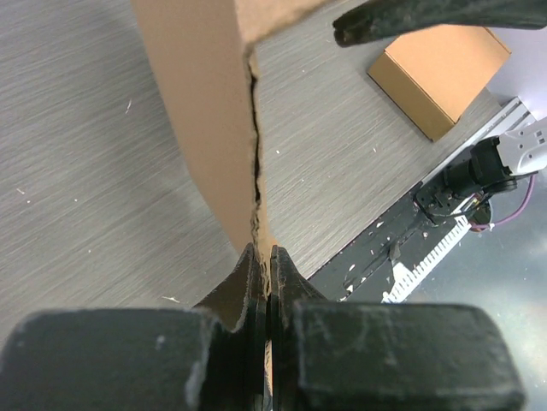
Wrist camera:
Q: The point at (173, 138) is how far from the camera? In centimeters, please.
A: ~51.2 cm
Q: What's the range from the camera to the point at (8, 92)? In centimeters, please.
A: ~46.1 cm
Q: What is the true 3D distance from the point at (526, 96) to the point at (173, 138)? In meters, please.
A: ~0.771 m
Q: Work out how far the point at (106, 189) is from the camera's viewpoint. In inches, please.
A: ~18.4 in
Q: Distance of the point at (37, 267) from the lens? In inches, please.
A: ~16.6 in
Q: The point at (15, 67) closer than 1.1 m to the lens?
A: yes
